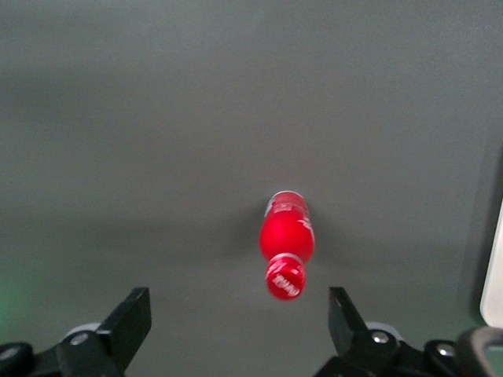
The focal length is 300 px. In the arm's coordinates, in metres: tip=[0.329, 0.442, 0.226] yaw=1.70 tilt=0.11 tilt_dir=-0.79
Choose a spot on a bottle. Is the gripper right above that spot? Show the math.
Bottle: at (287, 235)
Spot straight below the gripper: (264, 194)
Gap right in the image ≈ 0.027 m
Gap up in the image ≈ -0.008 m
Image right, in the arm's axes = (cos(yaw), sin(yaw)) = (cos(1.70), sin(1.70)) = (-0.129, 0.992)
Image up, in the arm's axes = (-sin(yaw), cos(yaw)) = (-0.992, -0.129)
Move = gap right × image right + gap up × image up = 0.027 × (-0.129, 0.992) + (-0.008) × (-0.992, -0.129) = (0.004, 0.028) m
New position = tip + move = (0.329, 0.442) + (0.004, 0.028) = (0.333, 0.470) m
Length of the move = √(0.004² + 0.028²) = 0.028 m
Lined up (within 0.02 m)? 0.028 ≥ 0.02, so no
